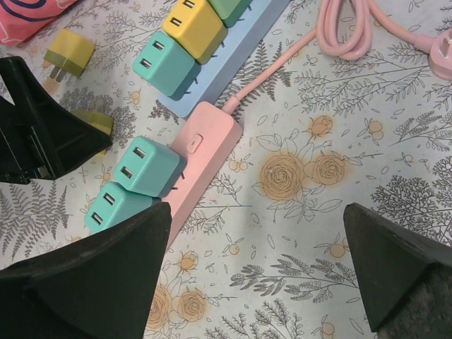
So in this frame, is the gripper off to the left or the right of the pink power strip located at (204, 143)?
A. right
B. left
A.
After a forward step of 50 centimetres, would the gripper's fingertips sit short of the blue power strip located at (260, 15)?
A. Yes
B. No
B.
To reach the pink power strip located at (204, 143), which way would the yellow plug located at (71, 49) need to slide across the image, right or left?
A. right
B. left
A.
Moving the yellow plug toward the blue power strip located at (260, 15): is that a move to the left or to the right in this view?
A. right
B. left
A.
